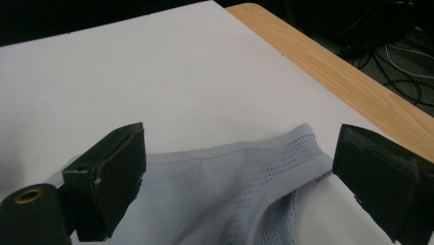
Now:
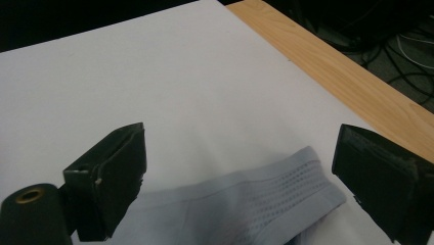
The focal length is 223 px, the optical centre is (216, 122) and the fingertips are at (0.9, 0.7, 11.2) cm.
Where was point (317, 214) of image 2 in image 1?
[313, 175]
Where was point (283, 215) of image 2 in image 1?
[282, 175]
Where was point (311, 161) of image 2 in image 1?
[308, 135]
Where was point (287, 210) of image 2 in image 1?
[285, 171]
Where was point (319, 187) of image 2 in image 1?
[314, 155]
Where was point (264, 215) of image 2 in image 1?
[266, 175]
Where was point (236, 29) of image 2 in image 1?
[235, 28]
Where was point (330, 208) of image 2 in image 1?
[324, 172]
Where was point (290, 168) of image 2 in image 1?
[289, 141]
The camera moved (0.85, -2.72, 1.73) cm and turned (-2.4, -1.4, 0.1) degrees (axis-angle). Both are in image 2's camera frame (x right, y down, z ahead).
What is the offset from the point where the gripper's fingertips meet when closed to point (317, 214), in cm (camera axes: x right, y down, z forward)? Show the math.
In image 1: (313, 175)
Lens distortion: small
With the camera's turn undone = (313, 175) rotated by (2.4, 1.4, -0.1) degrees = (319, 166)
Shift in y = 166 - 214 = -48 px
Pixels from centre = 166 - 122 = 44 px
Depth = (focal length × move down - pixels from centre × move ahead) / shift = (223 × (-2.72) - 44 × 1.73) / (-48) = (-606.56 - 76.12) / (-48) = -682.68 / (-48) = 14.2 cm
Right of the camera ≈ 6.5 cm
Down from the camera ≈ 6.0 cm
Offset = (right, down, depth) - fingertips = (6.5, 6.0, 14.2) - (0.9, 0.7, 11.2) = (5.6, 5.3, 3.0) cm
Is that point where the fingertips would close? no
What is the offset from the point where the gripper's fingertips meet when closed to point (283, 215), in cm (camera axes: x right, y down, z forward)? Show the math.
In image 1: (282, 175)
Lens distortion: small
With the camera's turn undone = (282, 175) rotated by (2.4, 1.4, -0.1) degrees = (287, 165)
Shift in y = 165 - 215 = -50 px
Pixels from centre = 165 - 122 = 43 px
Depth = (focal length × move down - pixels from centre × move ahead) / shift = (223 × (-2.72) - 43 × 1.73) / (-50) = (-606.56 - 74.39) / (-50) = -680.95 / (-50) = 13.6 cm
Right of the camera = (x - centre x) × depth / focal length = (283 - 216) × 13.6 / 223 = 4.1 cm
Down from the camera = (y - centre y) × depth / focal length = (215 - 122) × 13.6 / 223 = 5.7 cm
Offset = (right, down, depth) - fingertips = (4.1, 5.7, 13.6) - (0.9, 0.7, 11.2) = (3.2, 5.0, 2.4) cm
Is that point where the fingertips would close? no
